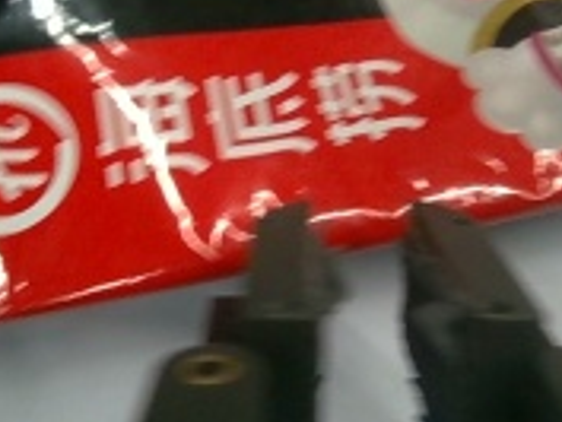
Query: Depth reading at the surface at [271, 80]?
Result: 13.6 centimetres.
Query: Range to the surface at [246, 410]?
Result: 6.4 centimetres.
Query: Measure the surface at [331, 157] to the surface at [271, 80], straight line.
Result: 2.0 centimetres.
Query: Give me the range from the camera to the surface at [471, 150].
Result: 13.2 centimetres.
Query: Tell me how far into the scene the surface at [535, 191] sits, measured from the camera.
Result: 13.0 centimetres.
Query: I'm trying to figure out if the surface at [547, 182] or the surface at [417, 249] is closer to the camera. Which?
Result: The surface at [417, 249].
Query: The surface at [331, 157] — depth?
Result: 13.2 centimetres.
